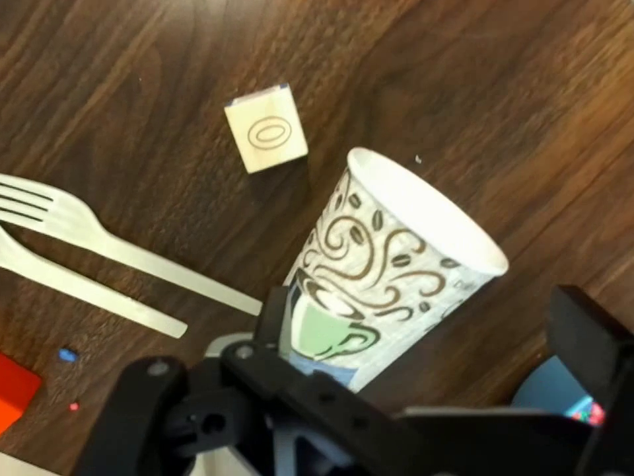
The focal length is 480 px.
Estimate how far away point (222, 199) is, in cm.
25.2
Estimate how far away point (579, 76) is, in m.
0.254
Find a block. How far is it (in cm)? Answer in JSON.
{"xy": [262, 113], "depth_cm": 21.1}
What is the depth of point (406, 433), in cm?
8.0
